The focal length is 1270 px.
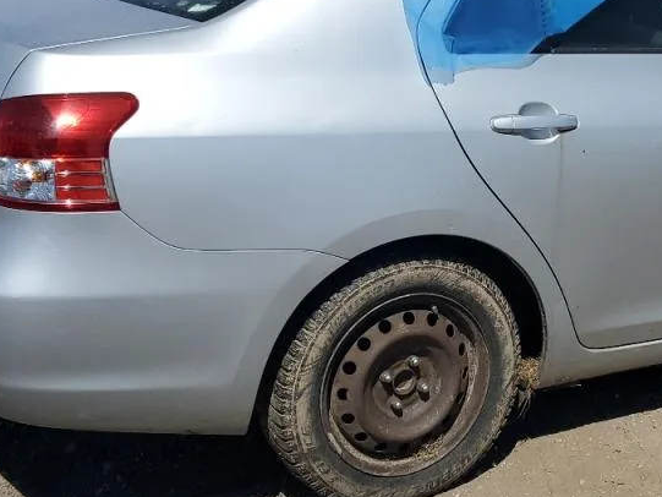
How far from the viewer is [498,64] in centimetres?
356

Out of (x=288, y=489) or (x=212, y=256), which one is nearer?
(x=212, y=256)

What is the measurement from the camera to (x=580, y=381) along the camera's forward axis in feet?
13.7

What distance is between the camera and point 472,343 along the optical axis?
372 cm

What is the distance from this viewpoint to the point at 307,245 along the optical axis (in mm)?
3352

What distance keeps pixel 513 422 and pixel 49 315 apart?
1700 mm

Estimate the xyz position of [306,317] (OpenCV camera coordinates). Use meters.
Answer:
(-0.06, 0.19, 3.47)

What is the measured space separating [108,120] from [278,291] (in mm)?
613

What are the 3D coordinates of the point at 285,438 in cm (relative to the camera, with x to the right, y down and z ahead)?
(-12, 52, 354)

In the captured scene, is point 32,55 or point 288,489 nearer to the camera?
point 32,55

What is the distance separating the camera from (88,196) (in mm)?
3198

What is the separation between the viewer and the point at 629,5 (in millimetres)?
3778

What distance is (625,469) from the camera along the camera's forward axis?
3.94 m

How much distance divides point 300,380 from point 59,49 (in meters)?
1.06

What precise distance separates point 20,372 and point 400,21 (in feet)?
4.40

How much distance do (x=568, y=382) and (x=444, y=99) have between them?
106cm

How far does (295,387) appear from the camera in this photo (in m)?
3.49

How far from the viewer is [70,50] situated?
3257 mm

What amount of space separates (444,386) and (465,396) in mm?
90

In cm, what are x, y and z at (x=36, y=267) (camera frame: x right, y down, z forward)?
(-71, 4, 323)
